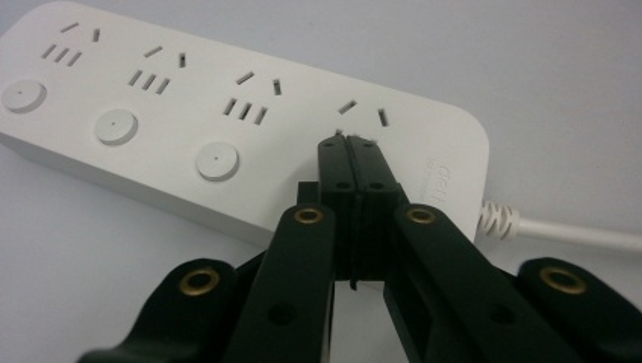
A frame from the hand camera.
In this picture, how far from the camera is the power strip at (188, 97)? Approx. 12.7 cm
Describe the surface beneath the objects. It is a plain, smooth, light grey or whitish surface.
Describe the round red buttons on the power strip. The round buttons on the power strip are white, not red.
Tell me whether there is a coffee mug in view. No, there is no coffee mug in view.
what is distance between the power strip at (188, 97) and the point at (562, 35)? Approx. 19.7 cm
